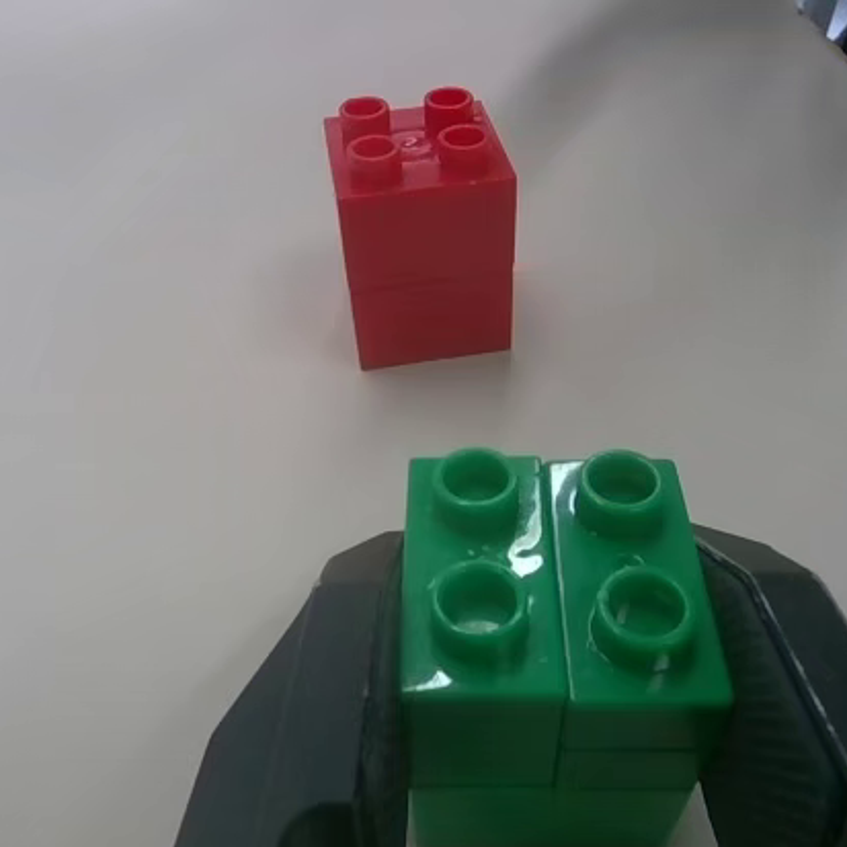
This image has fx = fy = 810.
Q1. What's the overall length of the red block near (423, 224) in cm?
A1. 5.0 centimeters

Q2. How wide should I open the fingers to get around the red block near (423, 224) in cm?
A2. 3.2 centimeters

Q3. I want to know how far the green block near (548, 616) is from the red block near (423, 224). I need it in cm.
A3. 9.4 centimeters

Q4. Which is further off, the green block near (548, 616) or the red block near (423, 224)?
A4. the red block

